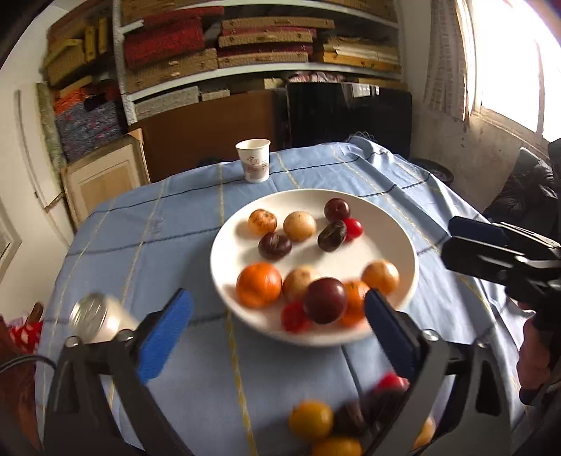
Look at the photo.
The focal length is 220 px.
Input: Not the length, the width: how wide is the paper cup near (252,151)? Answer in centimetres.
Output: 6.0
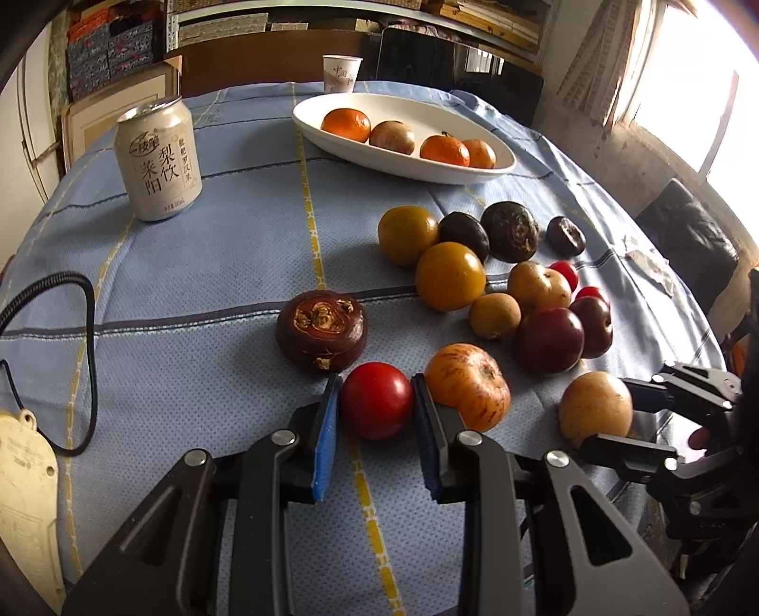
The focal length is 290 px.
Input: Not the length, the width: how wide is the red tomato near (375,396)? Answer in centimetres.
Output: 2.7
